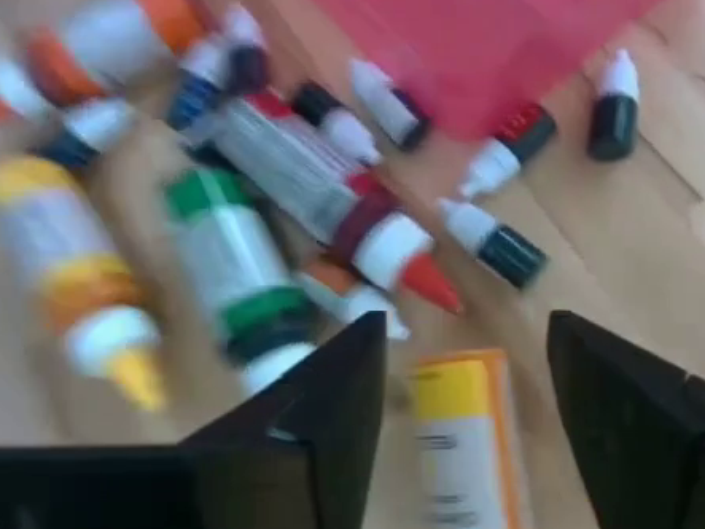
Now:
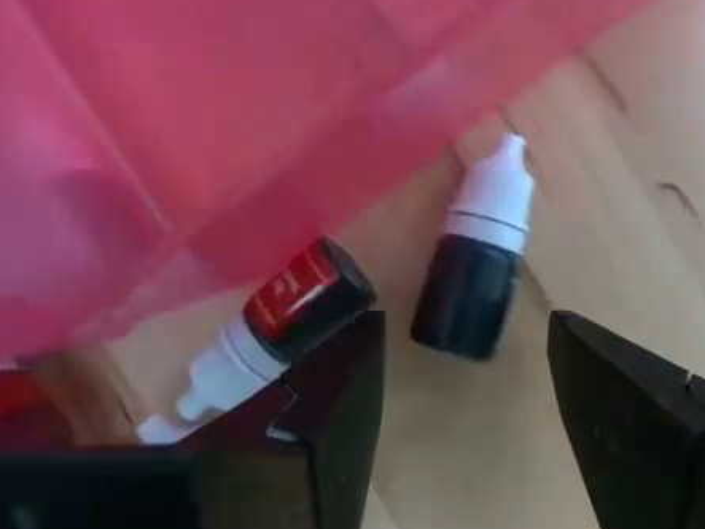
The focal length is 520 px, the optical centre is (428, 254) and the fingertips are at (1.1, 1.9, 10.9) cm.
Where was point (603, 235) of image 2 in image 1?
[667, 102]
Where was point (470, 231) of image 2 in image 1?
[609, 94]
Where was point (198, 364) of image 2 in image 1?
[476, 163]
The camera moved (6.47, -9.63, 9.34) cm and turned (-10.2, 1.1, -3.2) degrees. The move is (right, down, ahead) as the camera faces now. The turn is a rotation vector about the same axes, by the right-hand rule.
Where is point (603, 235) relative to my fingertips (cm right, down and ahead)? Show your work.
In image 1: (667, 102)
Lens distortion: small
Corrected for the turn = (667, 102) rotated by (10.2, -1.1, 3.2) degrees = (682, 11)
Shift in y = 11 - 235 = -224 px
Pixels from centre = 11 - 254 = -243 px
Depth = (focal length · move down - pixels from centre · move ahead) / shift = (520 · (-9.63) - (-243) · 9.34) / (-224) = (-5007.6 - (-2269.62)) / (-224) = -2737.98 / (-224) = 12.2 cm
Right of the camera = (x - centre x) · depth / focal length = (603 - 428) · 12.2 / 520 = 4.1 cm
Down from the camera = (y - centre y) · depth / focal length = (235 - 254) · 12.2 / 520 = -0.4 cm
Offset = (right, down, depth) - fingertips = (4.1, -0.4, 12.2) - (1.1, 1.9, 10.9) = (3.0, -2.3, 1.3) cm
Is that point where the fingertips would close? no
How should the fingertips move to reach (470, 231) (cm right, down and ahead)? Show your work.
In image 1: (609, 94)
Lens distortion: small
Corrected for the turn = (609, 94) rotated by (10.2, -1.1, 3.2) degrees = (623, -2)
Shift in y = -2 - 231 = -233 px
Pixels from centre = -2 - 254 = -256 px
Depth = (focal length · move down - pixels from centre · move ahead) / shift = (520 · (-9.63) - (-256) · 9.34) / (-233) = (-5007.6 - (-2391.04)) / (-233) = -2616.56 / (-233) = 11.2 cm
Right of the camera = (x - centre x) · depth / focal length = (470 - 428) · 11.2 / 520 = 0.9 cm
Down from the camera = (y - centre y) · depth / focal length = (231 - 254) · 11.2 / 520 = -0.5 cm
Offset = (right, down, depth) - fingertips = (0.9, -0.5, 11.2) - (1.1, 1.9, 10.9) = (-0.2, -2.4, 0.3) cm
Is that point where the fingertips would close? no
